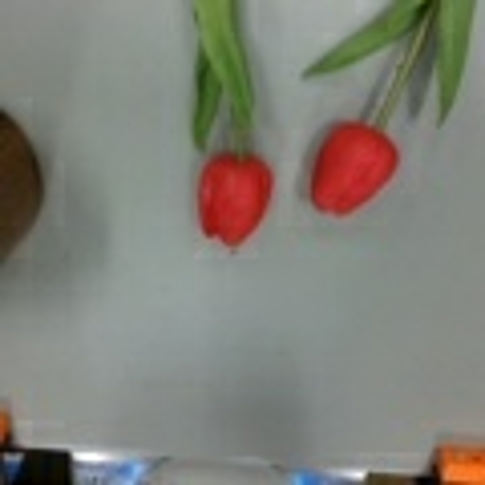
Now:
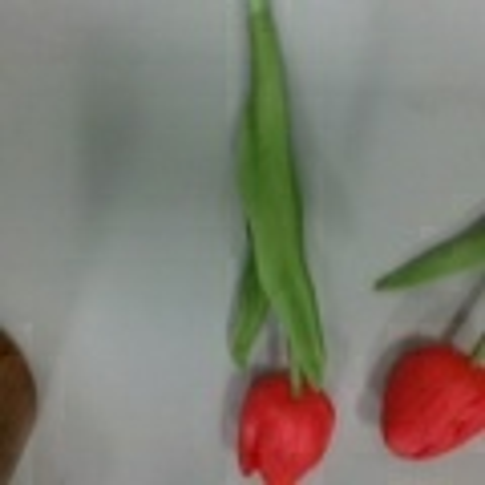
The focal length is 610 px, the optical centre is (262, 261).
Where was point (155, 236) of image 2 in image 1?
[126, 33]
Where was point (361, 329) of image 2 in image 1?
[294, 116]
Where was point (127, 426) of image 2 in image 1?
[113, 208]
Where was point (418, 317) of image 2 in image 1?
[338, 103]
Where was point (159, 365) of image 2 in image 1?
[136, 152]
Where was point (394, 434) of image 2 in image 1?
[318, 193]
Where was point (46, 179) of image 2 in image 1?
out of view
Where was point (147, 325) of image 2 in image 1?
[124, 115]
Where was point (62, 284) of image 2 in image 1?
[55, 79]
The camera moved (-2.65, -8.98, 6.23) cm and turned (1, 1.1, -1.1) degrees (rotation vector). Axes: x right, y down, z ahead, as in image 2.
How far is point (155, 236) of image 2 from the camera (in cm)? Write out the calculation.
Same point in image 1: (126, 33)
Lens distortion: small
Without the rotation = (126, 33) rotated by (-1, -1.1, 1.1) degrees = (119, 41)
Parallax in y = 41 - 236 = -195 px
Pixels from centre = 41 - 261 = -220 px
Depth = (focal length · move down - pixels from centre · move ahead) / parallax = (610 · (-8.98) - (-220) · 6.23) / (-195) = (-5477.8 - (-1370.6)) / (-195) = -4107.2 / (-195) = 21.1 cm
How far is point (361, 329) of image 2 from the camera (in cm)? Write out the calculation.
Same point in image 1: (294, 116)
Lens distortion: small
Without the rotation = (294, 116) rotated by (-1, -1.1, 1.1) degrees = (285, 128)
Parallax in y = 128 - 329 = -201 px
Pixels from centre = 128 - 261 = -133 px
Depth = (focal length · move down - pixels from centre · move ahead) / parallax = (610 · (-8.98) - (-133) · 6.23) / (-201) = (-5477.8 - (-828.59)) / (-201) = -4649.21 / (-201) = 23.1 cm
